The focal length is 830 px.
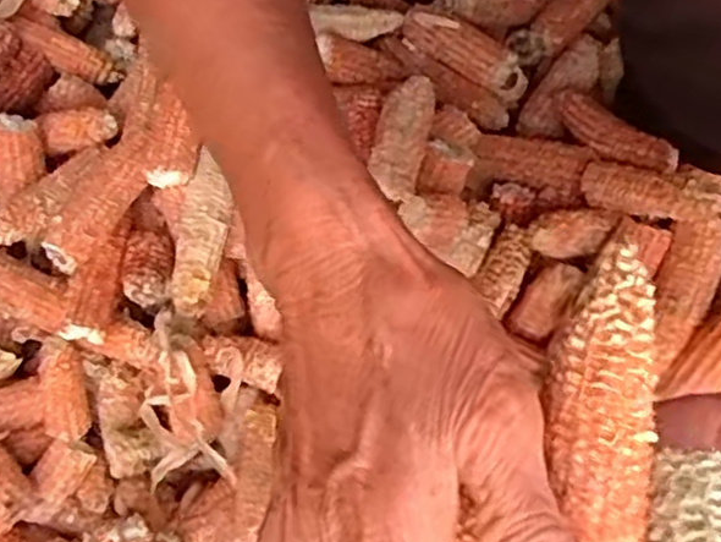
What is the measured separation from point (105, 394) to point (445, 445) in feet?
1.072

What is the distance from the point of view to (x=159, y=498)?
49.3cm

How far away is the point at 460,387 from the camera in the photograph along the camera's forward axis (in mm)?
222

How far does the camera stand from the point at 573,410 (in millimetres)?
241

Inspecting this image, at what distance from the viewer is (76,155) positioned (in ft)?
1.662

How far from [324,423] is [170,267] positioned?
10.47 inches

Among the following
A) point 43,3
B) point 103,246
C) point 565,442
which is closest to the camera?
point 565,442

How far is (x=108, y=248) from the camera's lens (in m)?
0.475

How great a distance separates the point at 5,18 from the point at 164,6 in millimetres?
352

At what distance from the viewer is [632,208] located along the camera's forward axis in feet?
1.533

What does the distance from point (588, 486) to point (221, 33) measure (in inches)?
6.68

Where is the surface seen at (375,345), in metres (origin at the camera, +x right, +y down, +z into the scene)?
(0.003, 0.020, 0.230)

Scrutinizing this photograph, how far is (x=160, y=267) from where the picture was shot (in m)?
0.474

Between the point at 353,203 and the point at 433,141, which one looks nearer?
the point at 353,203

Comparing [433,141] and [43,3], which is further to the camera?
[43,3]

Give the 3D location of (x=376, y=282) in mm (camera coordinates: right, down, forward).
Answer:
(4, 2, 234)

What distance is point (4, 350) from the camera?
505 millimetres

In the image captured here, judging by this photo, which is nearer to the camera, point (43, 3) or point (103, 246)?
point (103, 246)

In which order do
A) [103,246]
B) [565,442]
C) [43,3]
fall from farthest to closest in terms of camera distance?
1. [43,3]
2. [103,246]
3. [565,442]

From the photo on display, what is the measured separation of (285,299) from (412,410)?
5.4cm

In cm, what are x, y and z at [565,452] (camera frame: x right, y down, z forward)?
(5.5, 4.8, 23.9)

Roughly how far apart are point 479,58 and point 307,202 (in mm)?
338

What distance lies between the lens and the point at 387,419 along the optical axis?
0.736 ft
